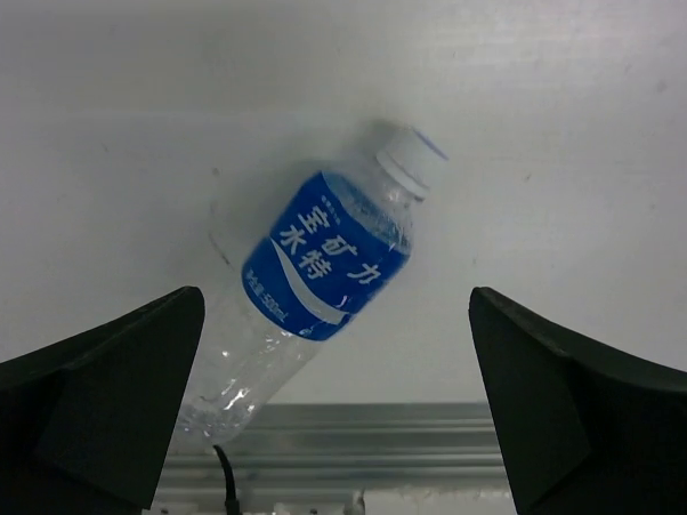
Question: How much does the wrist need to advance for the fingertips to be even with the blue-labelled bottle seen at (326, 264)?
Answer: Estimated 0.042m.

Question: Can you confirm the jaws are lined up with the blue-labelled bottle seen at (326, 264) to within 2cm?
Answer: No

